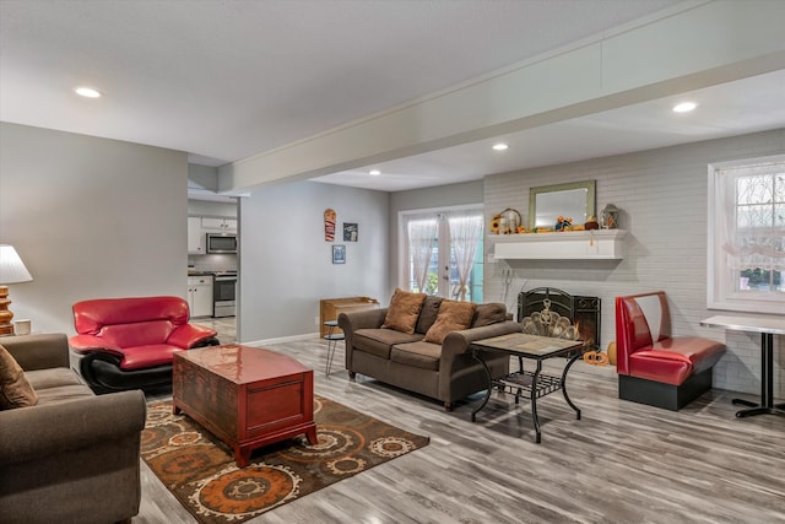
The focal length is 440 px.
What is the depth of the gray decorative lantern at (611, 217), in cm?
511.3
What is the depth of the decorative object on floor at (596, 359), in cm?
521.1
